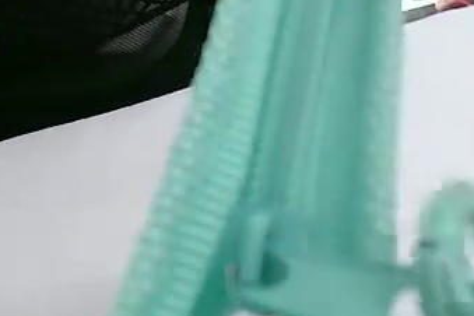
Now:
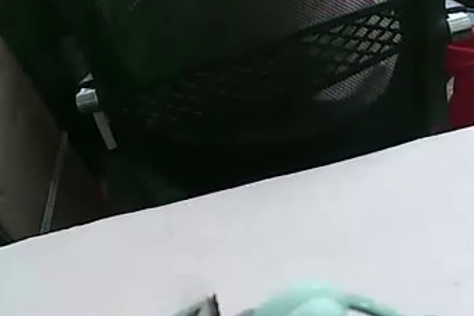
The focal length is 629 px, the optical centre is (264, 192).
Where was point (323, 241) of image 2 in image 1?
[92, 187]
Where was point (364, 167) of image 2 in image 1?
[134, 113]
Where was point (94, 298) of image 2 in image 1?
out of view
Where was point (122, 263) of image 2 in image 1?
out of view
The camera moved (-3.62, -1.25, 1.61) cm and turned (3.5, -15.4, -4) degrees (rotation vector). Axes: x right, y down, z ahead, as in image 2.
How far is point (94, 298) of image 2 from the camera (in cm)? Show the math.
Match in image 1: out of view, so can't triangulate
Estimated depth ~ 41.3 cm
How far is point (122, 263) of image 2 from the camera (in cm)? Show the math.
Match in image 1: out of view, so can't triangulate
Estimated depth ~ 43.2 cm
